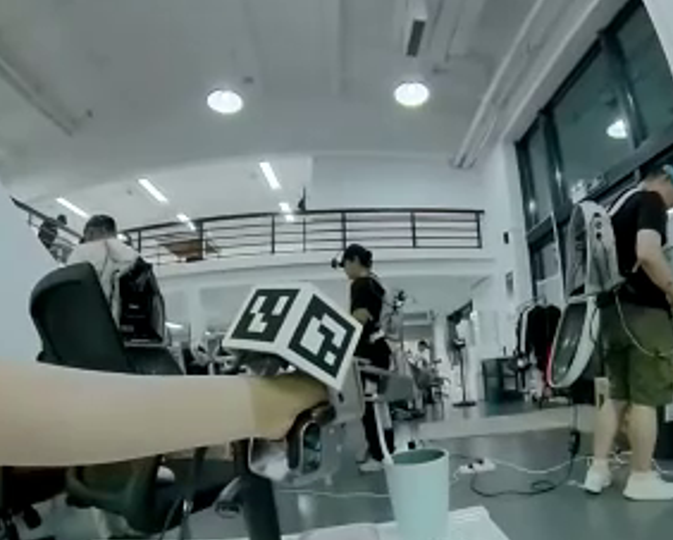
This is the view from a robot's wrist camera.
Compute the depth of the cup near column 418, row 491 in camera coordinates.
I'd estimate 1.2 feet.
Compute the depth of the spot at pixel column 418, row 103 in camera coordinates.
I'd estimate 19.4 feet.
Compute the depth of the spot at pixel column 342, row 354 in camera coordinates.
I'd estimate 1.0 feet.
